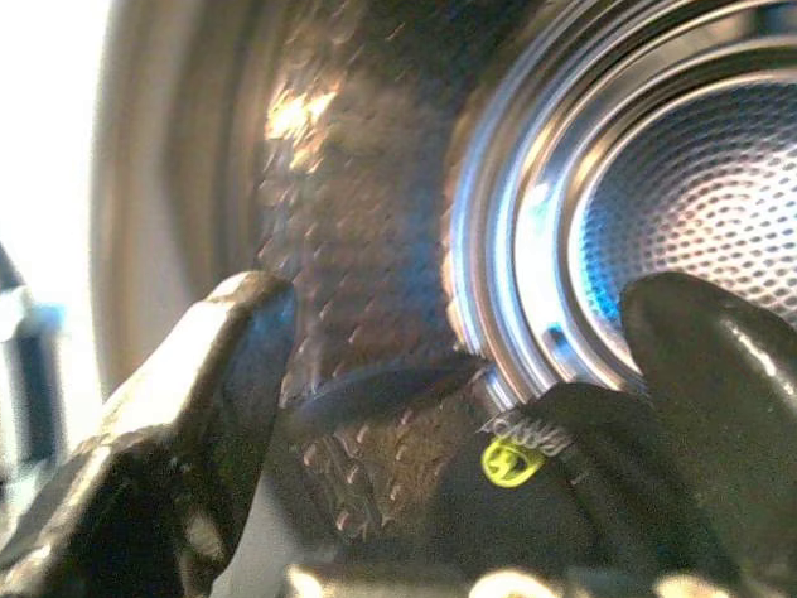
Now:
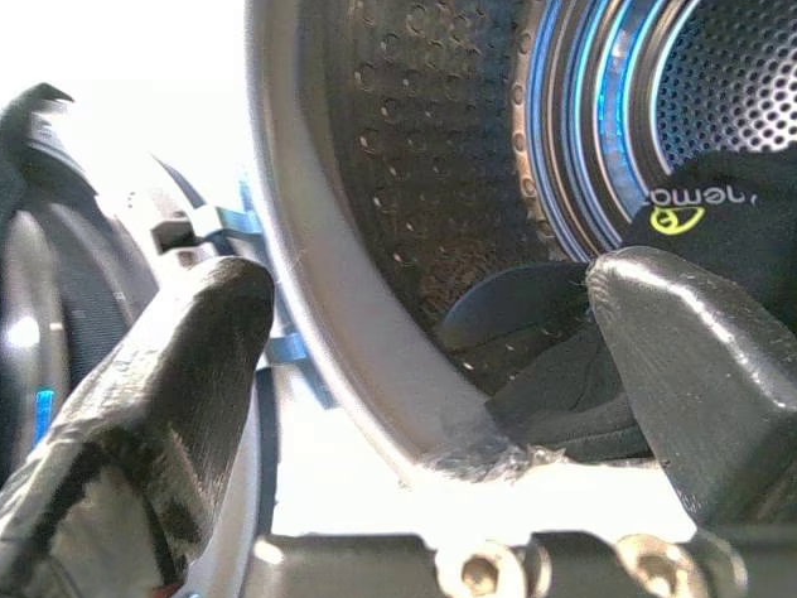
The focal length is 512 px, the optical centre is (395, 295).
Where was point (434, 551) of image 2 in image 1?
on the gripper
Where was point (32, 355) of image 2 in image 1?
out of view
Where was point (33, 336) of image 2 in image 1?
out of view
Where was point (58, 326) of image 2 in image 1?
out of view
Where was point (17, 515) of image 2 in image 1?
on the gripper
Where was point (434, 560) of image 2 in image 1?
on the gripper
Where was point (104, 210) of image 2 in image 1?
out of view
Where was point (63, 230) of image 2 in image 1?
out of view
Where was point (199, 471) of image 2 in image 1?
on the gripper
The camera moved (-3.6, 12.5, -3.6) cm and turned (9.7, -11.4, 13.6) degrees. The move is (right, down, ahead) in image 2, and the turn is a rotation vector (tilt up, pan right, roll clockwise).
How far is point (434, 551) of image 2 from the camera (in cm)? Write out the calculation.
Match in image 1: it moves with the camera, so can't triangulate
Depth by eye ≈ 5.3 cm
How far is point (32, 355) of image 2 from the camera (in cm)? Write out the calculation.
Match in image 1: out of view, so can't triangulate
Depth by eye ≈ 26.4 cm
